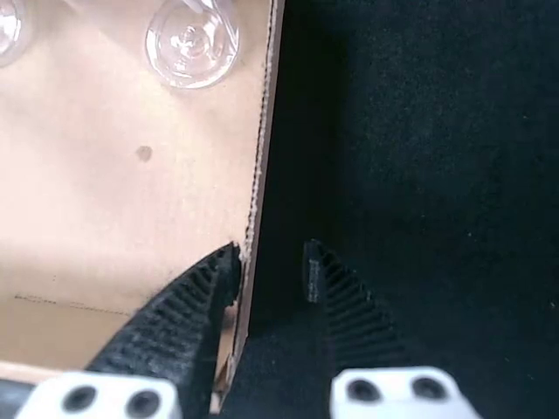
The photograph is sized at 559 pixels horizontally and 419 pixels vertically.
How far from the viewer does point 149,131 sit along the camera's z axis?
164 mm

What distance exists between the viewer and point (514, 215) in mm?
154

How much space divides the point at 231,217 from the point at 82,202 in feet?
0.209

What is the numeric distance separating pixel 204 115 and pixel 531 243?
0.138 m

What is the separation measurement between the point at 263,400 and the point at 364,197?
0.093m

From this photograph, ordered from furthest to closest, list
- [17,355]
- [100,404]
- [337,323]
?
[17,355]
[337,323]
[100,404]

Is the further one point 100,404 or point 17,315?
point 17,315

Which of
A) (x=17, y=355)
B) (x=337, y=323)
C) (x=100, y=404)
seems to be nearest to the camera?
(x=100, y=404)

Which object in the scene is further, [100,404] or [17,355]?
[17,355]

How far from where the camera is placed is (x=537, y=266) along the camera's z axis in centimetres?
15.4

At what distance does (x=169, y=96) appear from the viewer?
163mm

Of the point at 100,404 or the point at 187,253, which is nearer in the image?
the point at 100,404

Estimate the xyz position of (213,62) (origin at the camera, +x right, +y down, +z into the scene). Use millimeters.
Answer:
(-25, -58, 161)

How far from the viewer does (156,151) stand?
0.164 metres

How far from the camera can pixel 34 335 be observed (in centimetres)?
14.7

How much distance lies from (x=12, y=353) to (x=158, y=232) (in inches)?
2.52

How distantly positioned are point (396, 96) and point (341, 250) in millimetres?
65

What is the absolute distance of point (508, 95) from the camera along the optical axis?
0.153 metres

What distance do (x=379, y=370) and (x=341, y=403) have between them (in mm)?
12

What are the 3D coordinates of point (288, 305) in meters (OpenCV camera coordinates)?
(0.006, 0.041, 0.161)

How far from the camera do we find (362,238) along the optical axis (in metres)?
0.159

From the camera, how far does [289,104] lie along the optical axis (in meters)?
0.160

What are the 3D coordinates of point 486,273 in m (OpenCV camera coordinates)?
(0.083, 0.027, 0.155)
